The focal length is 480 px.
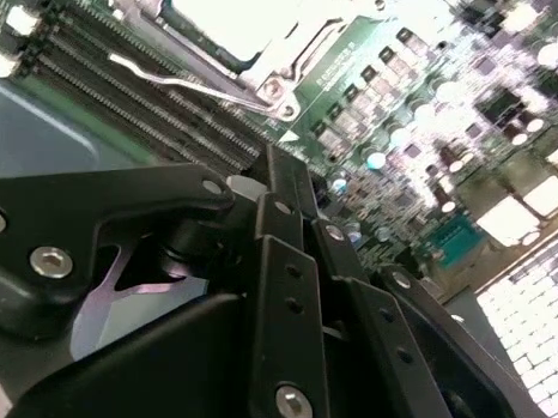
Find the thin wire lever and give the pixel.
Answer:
[186,83]

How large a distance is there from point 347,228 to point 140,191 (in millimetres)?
161

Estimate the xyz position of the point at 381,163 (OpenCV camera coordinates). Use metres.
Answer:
(0.046, -0.021, 0.220)

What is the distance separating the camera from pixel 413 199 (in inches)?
9.52

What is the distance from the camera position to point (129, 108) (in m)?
0.20

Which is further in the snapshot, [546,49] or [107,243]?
[546,49]

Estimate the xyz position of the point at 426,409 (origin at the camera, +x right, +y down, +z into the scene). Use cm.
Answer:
(2.3, 3.2, 7.7)

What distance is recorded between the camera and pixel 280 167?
14.8 cm

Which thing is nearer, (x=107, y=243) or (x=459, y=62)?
(x=107, y=243)

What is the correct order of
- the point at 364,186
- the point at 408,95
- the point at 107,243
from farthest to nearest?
the point at 364,186 > the point at 408,95 > the point at 107,243

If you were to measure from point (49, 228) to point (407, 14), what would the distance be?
0.17 m

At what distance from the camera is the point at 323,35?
0.19m

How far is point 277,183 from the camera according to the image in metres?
0.14

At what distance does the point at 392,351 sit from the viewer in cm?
8.6

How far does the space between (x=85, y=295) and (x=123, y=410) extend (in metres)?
0.02

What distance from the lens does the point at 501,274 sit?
0.22 metres

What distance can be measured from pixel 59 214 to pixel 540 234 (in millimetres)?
206

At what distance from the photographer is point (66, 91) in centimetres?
20.0
